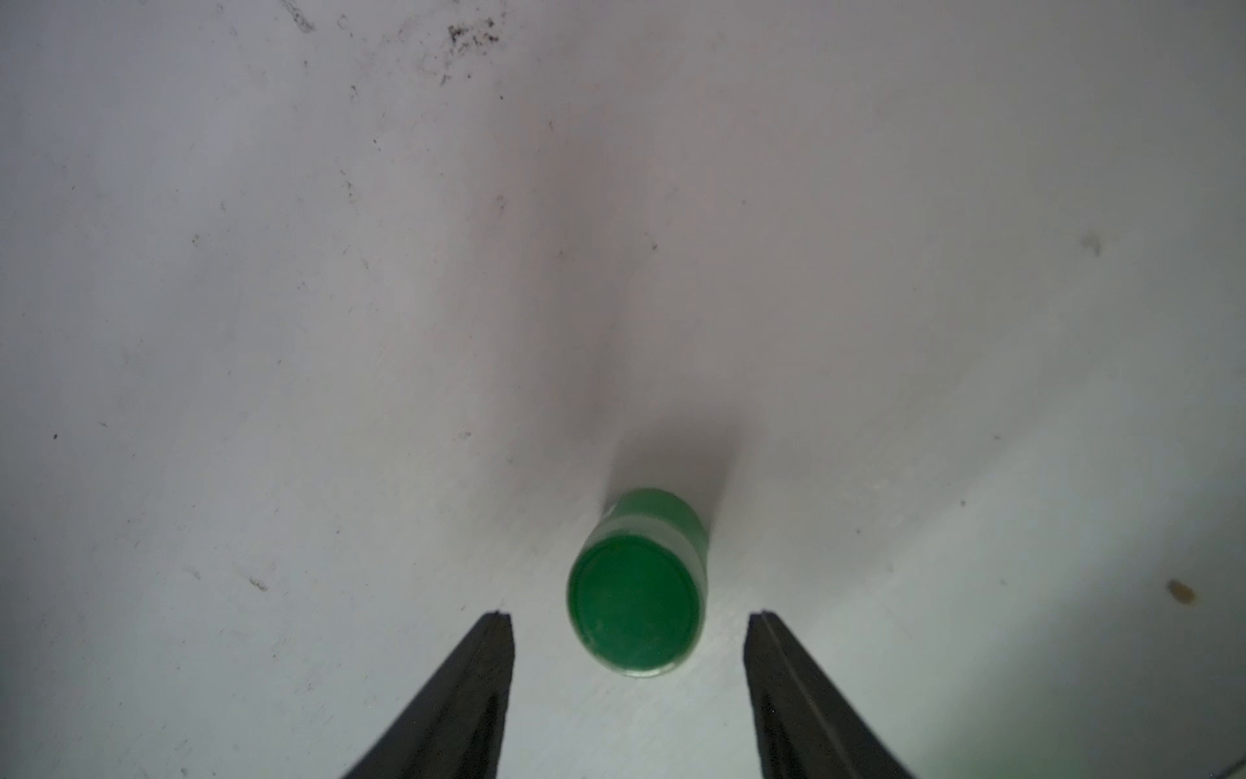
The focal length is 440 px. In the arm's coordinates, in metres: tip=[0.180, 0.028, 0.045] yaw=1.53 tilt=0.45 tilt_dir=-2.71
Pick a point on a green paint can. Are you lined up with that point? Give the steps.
Green paint can: pixel (633, 593)
Where the gripper would land: (633, 616)
Gap right in the picture ≈ 0.000 m
Gap up in the picture ≈ 0.005 m
Picture right, in the arm's axes = (cos(yaw), sin(yaw)) = (cos(1.53), sin(1.53)) = (0.041, 0.999)
Picture up, in the arm's axes = (-sin(yaw), cos(yaw)) = (-0.999, 0.041)
Move = gap right * picture right + gap up * picture up = 0.000 * (0.041, 0.999) + 0.005 * (-0.999, 0.041) = (-0.005, 0.000) m
Target = tip + move = (0.180, 0.028) + (-0.005, 0.000) = (0.175, 0.028) m
Distance to move = sqrt((-0.005)^2 + 0.000^2) = 0.005 m
Lined up (within 0.02 m)? 0.005 < 0.02, so yes
